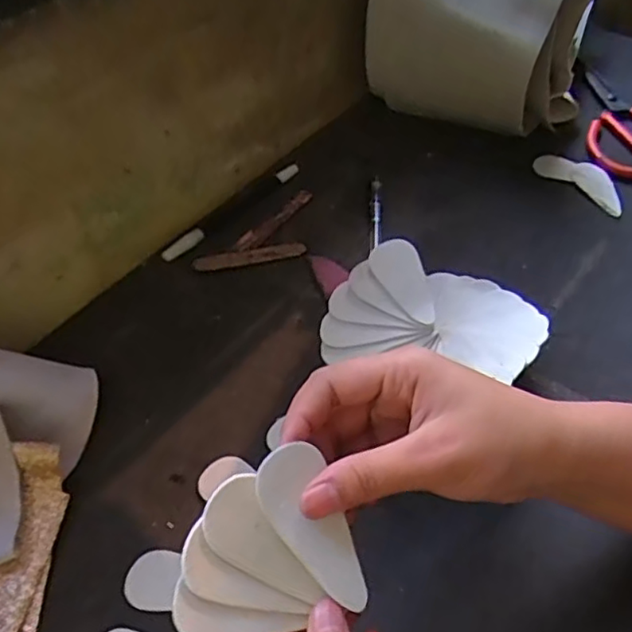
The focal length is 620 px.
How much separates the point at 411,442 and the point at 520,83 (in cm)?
40.8

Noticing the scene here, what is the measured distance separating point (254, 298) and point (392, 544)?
21.7 centimetres

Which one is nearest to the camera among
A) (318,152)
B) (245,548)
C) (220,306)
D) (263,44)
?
(245,548)

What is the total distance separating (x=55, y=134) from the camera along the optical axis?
43.1 centimetres

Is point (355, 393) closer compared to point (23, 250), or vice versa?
point (355, 393)

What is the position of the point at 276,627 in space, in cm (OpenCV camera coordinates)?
(-1.5, 11.9, 23.1)

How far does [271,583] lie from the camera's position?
0.235 meters

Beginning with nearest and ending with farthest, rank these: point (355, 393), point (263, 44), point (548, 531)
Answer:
point (355, 393) → point (548, 531) → point (263, 44)

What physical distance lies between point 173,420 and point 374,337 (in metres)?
0.145

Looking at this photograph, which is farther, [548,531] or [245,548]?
[548,531]

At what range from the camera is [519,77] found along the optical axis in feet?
1.738

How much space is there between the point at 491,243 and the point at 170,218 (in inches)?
10.20

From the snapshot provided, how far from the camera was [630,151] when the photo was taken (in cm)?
54.7

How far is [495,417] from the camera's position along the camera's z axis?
0.797 ft

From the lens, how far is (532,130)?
0.568 metres

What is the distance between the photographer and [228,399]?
0.426 meters

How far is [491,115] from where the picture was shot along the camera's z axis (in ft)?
1.879

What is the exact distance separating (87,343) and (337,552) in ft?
0.945

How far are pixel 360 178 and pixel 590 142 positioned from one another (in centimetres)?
22.5

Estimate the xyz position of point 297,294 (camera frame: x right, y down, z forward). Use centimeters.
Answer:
(-1.3, -1.5, 48.0)

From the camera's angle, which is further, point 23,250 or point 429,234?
point 429,234

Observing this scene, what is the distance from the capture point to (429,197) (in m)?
0.543

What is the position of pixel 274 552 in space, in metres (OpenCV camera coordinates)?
(-0.016, 0.092, 0.237)
